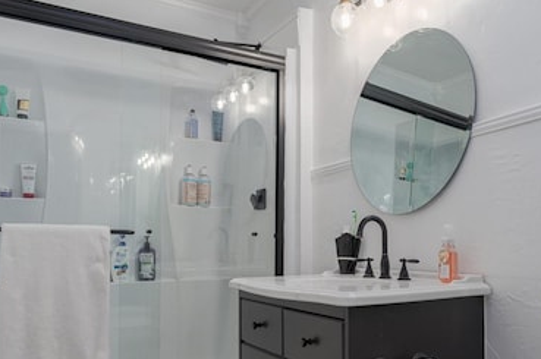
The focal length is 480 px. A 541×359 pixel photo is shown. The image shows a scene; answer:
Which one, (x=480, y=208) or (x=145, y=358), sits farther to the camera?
(x=145, y=358)

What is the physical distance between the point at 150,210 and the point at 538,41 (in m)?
1.83

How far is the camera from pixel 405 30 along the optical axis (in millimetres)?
1900

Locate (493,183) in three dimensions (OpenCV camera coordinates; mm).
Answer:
(712, 13, 1453)

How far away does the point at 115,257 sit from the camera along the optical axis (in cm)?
241

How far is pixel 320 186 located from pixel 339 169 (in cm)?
20

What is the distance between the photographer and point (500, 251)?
1.40 m

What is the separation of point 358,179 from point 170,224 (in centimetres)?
101

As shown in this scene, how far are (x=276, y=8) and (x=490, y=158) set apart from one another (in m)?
1.84

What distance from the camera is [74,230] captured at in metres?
2.09

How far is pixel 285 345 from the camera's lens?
4.77 ft

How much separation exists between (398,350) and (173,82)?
177 cm

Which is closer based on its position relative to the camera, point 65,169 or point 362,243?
point 362,243

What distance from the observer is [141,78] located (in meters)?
2.44

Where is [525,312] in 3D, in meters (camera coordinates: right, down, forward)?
(0.75, 0.39, 1.30)

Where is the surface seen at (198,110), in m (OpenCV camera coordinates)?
(-0.36, -0.35, 2.57)

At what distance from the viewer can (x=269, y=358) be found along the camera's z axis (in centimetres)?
155

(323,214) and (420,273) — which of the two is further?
(323,214)

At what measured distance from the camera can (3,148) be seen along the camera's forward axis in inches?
90.9

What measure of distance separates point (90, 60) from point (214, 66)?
59 cm

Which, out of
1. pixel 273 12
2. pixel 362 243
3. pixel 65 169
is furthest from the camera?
pixel 273 12

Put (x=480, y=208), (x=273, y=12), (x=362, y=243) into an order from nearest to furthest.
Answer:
(x=480, y=208) → (x=362, y=243) → (x=273, y=12)

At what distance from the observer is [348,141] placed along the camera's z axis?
2.22 meters
